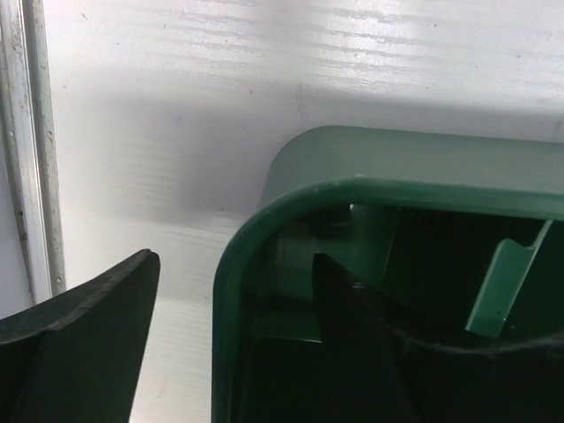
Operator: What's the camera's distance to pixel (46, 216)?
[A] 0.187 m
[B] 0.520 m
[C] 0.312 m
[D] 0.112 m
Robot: A
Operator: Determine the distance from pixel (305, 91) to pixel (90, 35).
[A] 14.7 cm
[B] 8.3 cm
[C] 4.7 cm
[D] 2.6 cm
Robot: B
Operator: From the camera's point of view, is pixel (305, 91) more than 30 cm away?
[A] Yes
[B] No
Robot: B
